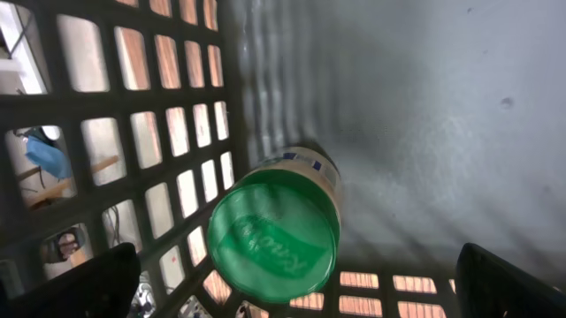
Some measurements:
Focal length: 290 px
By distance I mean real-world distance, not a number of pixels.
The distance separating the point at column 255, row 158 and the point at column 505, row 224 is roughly 7.1 in.
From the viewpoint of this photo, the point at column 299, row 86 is 7.9 in away.
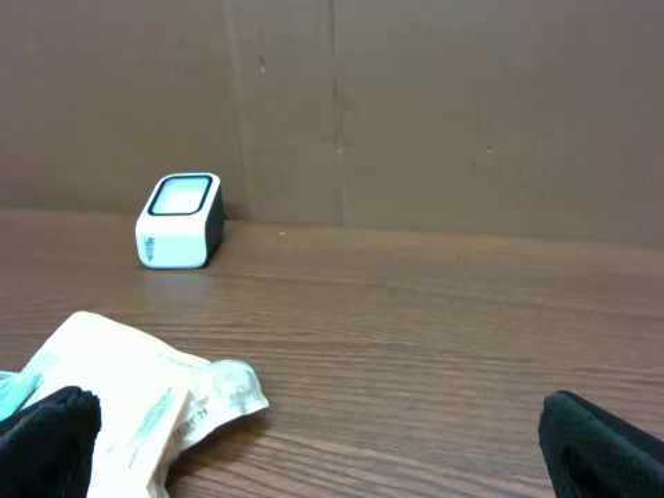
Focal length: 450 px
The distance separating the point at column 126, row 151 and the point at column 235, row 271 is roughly 13.3 in.
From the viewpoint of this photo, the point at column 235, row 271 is 21.6 in away.
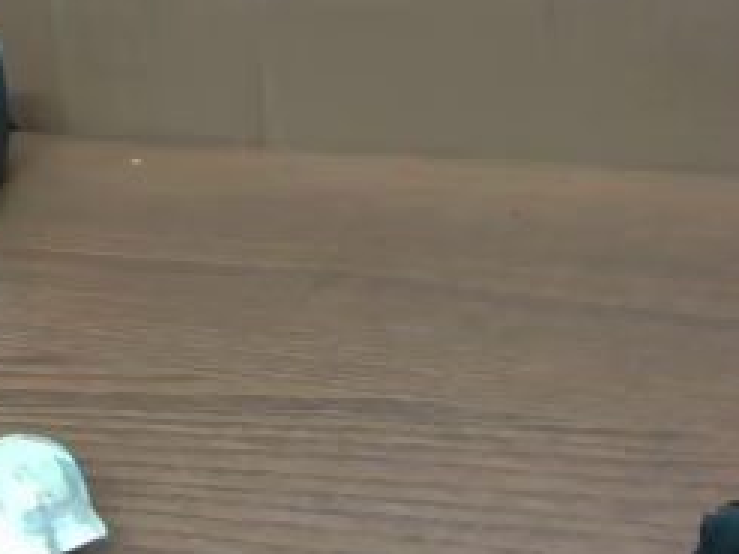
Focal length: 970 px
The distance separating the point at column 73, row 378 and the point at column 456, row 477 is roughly 6.7 in.
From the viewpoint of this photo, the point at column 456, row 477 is 14.9 in away.
